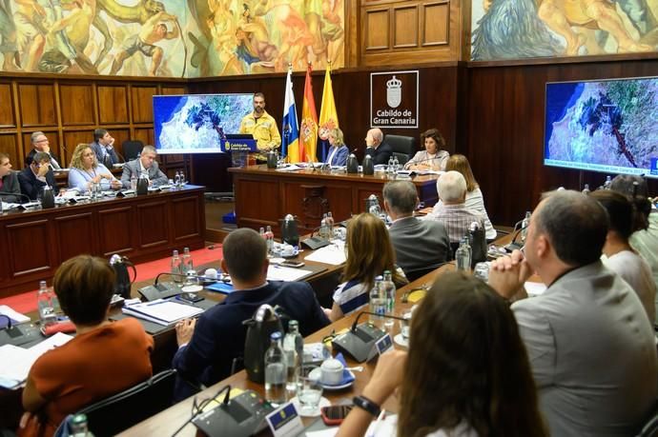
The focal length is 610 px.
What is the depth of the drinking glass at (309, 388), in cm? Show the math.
Edges: (309, 368), (309, 416)
True span: about 15.8 cm
Span in pixels = 416 - 368 = 48 px
Distance from the camera = focal length * true span / span in pixels = 610 * 15.8 / 48 = 200.8 cm
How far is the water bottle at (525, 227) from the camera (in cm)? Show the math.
Edges: (529, 211), (521, 242)
True span: about 21.8 cm
Span in pixels = sqrt((529 - 521)^2 + (242 - 211)^2) = 32 px
Distance from the camera = focal length * true span / span in pixels = 610 * 21.8 / 32 = 415.6 cm
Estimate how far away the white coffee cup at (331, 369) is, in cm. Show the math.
Edges: (331, 357), (331, 385)
True span: about 9.5 cm
Span in pixels = 385 - 357 = 28 px
Distance from the camera = focal length * true span / span in pixels = 610 * 9.5 / 28 = 207.0 cm
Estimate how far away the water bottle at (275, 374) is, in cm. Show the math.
Edges: (276, 332), (275, 407)
True span: about 24.8 cm
Span in pixels = sqrt((276 - 275)^2 + (407 - 332)^2) = 75 px
Distance from the camera = focal length * true span / span in pixels = 610 * 24.8 / 75 = 201.7 cm
